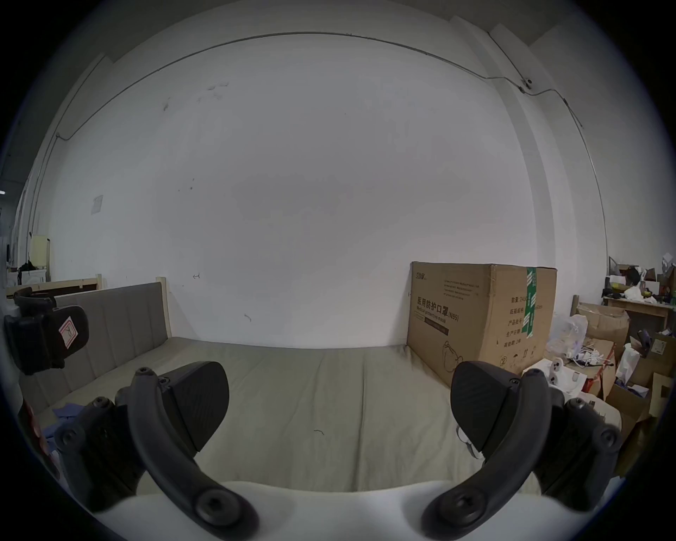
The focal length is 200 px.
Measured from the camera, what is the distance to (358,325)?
1087mm

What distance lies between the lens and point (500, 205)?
3.771ft

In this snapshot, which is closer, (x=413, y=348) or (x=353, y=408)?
(x=353, y=408)

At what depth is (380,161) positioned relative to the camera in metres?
1.054

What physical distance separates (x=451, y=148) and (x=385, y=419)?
62.63 inches

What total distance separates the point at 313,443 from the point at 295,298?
0.737 meters

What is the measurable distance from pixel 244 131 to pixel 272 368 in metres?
1.355

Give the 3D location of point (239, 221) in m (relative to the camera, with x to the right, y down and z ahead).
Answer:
(-0.540, -0.271, 0.999)

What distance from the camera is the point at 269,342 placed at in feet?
3.420

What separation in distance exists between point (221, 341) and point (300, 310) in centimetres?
53.8

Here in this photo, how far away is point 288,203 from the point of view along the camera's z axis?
102.0cm

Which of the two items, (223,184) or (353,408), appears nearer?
(353,408)

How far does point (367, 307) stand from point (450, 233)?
0.701 metres

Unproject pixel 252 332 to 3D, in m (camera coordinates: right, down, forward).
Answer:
(-0.484, 0.349, 1.032)

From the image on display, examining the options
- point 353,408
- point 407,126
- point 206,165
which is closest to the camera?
point 353,408

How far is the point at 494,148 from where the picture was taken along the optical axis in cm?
112.9

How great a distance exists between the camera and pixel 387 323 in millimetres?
1104

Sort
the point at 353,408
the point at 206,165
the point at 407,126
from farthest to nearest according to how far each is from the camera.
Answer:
the point at 407,126
the point at 206,165
the point at 353,408

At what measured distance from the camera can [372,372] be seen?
79.5 centimetres

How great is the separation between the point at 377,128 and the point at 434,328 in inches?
47.21

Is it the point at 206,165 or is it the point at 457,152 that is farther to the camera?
the point at 457,152

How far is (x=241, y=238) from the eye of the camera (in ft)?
3.298

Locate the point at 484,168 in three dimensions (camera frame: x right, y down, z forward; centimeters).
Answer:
(111.3, -78.1, 112.3)
